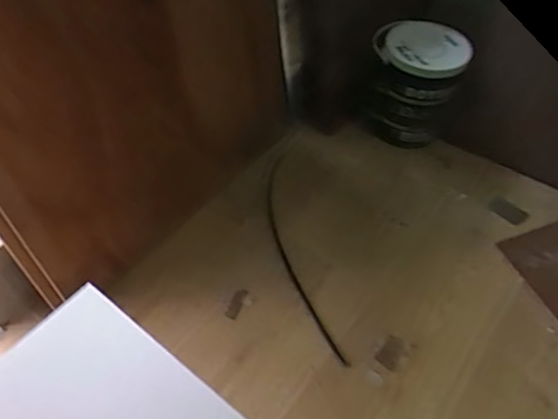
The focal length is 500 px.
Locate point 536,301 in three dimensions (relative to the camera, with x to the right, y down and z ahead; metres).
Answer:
(0.454, 0.162, 0.885)

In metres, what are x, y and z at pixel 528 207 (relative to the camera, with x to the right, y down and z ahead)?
(0.520, -0.005, 1.049)

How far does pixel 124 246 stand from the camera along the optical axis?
2.805 ft

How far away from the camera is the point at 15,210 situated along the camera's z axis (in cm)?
69.7

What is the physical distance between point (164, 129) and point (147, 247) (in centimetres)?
21.0

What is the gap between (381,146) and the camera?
1162 mm

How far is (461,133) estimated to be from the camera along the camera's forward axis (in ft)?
3.741

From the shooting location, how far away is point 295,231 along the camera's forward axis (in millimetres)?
966

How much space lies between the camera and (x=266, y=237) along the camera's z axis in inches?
38.01

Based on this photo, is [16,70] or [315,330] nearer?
[16,70]

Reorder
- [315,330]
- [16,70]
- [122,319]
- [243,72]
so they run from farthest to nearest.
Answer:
[243,72] → [315,330] → [16,70] → [122,319]

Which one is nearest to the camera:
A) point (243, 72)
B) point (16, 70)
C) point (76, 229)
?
point (16, 70)

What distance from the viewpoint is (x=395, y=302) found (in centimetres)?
88.7

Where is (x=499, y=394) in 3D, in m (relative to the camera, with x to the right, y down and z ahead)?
(0.349, 0.293, 0.796)

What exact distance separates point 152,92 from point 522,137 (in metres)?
0.843

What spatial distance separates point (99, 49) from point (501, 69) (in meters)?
0.724

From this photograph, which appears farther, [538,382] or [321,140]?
[321,140]

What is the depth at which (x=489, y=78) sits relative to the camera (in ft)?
3.220

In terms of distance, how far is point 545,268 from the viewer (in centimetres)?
93.8

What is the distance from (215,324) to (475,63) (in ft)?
2.215

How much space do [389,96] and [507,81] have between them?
228 millimetres

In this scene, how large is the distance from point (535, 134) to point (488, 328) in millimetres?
526

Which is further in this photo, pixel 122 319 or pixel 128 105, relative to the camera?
pixel 128 105
